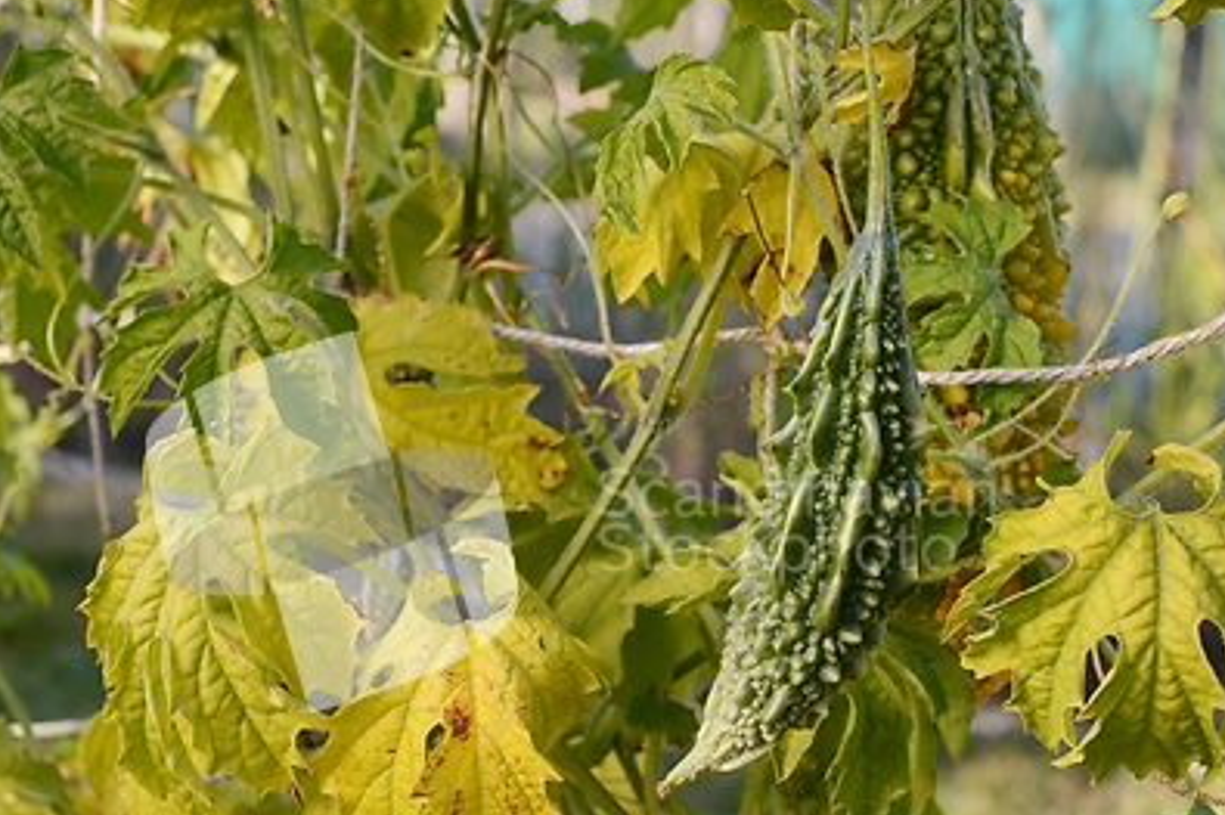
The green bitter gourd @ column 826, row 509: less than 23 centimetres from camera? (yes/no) no
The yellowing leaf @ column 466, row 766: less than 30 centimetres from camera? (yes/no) no
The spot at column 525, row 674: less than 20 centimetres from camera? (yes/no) no
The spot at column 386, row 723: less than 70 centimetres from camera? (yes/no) yes
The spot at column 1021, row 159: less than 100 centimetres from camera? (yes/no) yes
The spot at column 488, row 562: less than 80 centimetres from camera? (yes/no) yes
